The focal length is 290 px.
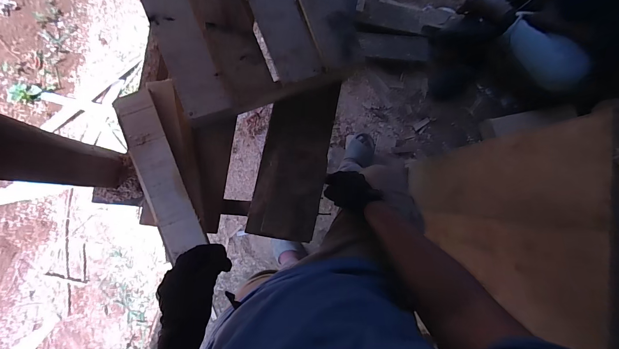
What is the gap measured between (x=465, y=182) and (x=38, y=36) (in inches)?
97.29

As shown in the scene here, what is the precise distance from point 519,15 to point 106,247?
2.41 metres

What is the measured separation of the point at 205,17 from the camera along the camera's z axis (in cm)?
60.5

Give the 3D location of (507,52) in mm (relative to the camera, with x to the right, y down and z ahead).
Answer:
(951, -585, 1408)

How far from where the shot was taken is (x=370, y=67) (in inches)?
58.00

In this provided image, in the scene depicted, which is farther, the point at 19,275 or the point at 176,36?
the point at 19,275

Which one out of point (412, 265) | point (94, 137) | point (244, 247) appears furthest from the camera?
point (94, 137)

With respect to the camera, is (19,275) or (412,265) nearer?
(412,265)

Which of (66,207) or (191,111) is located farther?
(66,207)

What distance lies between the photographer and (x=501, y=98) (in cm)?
148.3

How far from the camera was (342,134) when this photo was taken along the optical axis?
142.5cm

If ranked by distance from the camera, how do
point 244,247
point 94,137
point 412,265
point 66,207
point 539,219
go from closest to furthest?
point 412,265, point 539,219, point 244,247, point 66,207, point 94,137

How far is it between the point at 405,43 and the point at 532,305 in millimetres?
1258

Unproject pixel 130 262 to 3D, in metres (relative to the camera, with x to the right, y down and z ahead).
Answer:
(-0.977, 0.480, 1.604)

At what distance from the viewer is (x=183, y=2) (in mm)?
599

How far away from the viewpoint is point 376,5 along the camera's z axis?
56.11 inches

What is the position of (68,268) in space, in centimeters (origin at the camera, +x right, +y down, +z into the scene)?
(-133.6, 51.7, 162.2)

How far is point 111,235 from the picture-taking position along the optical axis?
5.390ft

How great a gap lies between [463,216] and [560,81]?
1003 mm

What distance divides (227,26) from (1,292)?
2016 millimetres

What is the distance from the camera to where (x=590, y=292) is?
0.48 meters

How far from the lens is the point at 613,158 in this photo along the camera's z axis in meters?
0.47

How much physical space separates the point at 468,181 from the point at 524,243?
0.25 metres
